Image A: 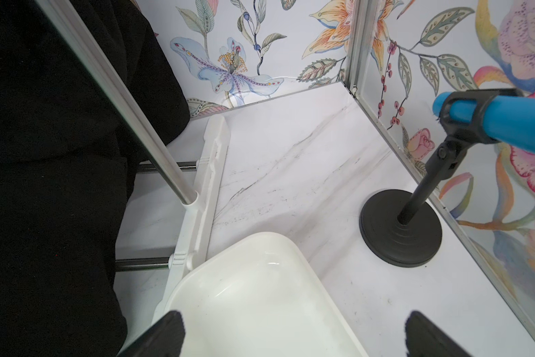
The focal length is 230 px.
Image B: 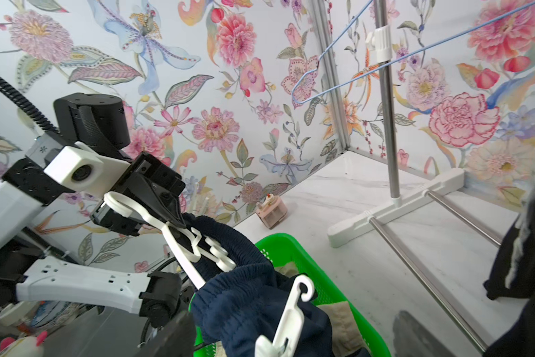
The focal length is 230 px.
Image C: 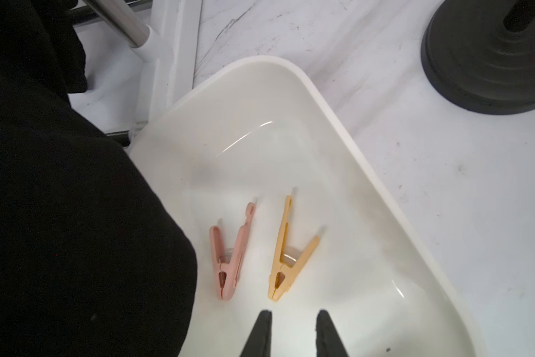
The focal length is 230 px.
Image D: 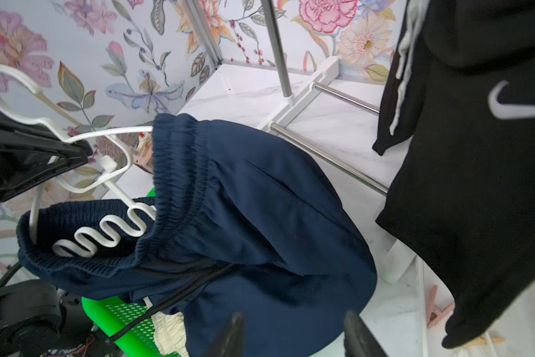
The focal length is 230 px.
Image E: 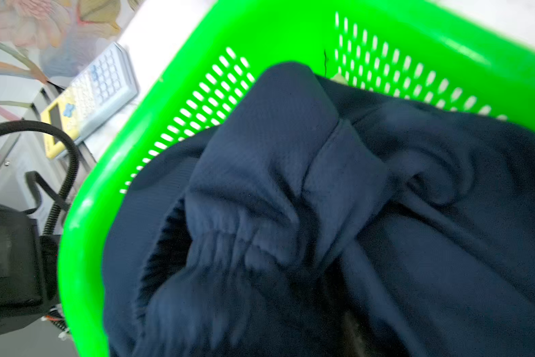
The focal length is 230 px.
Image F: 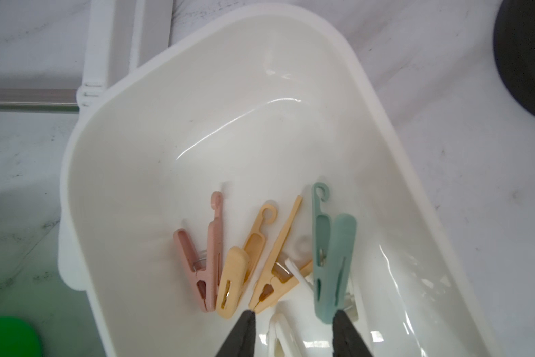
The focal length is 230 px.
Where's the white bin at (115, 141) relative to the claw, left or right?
left

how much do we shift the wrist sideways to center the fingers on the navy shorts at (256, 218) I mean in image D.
35 millimetres left

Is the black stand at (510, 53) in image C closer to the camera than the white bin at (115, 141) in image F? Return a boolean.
false

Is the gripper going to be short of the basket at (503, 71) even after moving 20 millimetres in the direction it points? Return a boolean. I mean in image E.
true

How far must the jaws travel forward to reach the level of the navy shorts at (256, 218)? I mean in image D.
115 millimetres

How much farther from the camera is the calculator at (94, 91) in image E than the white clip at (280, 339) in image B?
163 millimetres

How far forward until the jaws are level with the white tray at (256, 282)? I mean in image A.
166 millimetres

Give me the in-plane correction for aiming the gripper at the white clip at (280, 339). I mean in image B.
8 millimetres left, then 48 millimetres down

